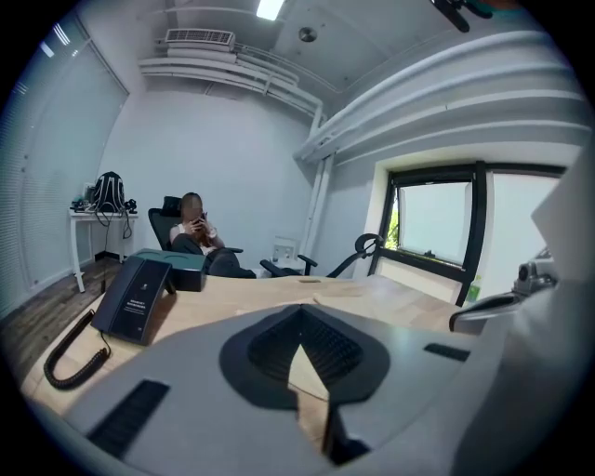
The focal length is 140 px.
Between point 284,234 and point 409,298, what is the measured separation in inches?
66.29

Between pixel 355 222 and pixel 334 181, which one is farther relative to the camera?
pixel 334 181

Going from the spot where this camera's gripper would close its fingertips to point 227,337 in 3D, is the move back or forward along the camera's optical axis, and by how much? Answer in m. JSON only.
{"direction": "back", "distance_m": 0.057}

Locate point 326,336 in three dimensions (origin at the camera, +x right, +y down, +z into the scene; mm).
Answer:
(17, 59, 72)

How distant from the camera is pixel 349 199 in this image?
1.52 meters

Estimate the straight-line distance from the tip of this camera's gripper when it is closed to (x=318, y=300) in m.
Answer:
0.39

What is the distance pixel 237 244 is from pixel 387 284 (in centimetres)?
168.4

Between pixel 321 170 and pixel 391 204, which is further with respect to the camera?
pixel 321 170

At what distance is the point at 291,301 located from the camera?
41.9cm

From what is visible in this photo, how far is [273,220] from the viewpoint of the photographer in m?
1.93

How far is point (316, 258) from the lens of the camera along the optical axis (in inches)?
74.67

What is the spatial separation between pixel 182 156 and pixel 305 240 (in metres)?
1.92

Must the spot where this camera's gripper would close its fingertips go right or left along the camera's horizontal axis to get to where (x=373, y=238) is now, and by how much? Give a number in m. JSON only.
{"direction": "right", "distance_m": 0.470}

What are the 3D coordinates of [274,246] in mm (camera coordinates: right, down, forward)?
(-332, 145, 1980)

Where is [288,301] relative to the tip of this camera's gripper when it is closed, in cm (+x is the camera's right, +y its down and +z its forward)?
(-3.7, 15.1, 30.6)

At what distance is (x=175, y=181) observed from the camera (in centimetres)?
130.7

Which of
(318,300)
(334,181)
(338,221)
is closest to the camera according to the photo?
(318,300)

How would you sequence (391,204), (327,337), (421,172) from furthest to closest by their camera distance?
(391,204)
(421,172)
(327,337)

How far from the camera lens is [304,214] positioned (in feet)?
6.99

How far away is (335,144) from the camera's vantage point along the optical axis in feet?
4.57

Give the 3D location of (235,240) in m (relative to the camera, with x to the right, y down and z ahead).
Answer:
(-0.812, 0.047, 1.739)

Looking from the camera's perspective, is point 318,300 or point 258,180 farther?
point 258,180

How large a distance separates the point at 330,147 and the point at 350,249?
3.957 feet

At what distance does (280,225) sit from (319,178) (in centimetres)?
85.2

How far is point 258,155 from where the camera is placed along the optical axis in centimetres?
172.5

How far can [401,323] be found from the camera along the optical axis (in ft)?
1.18

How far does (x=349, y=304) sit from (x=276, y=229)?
5.322 feet
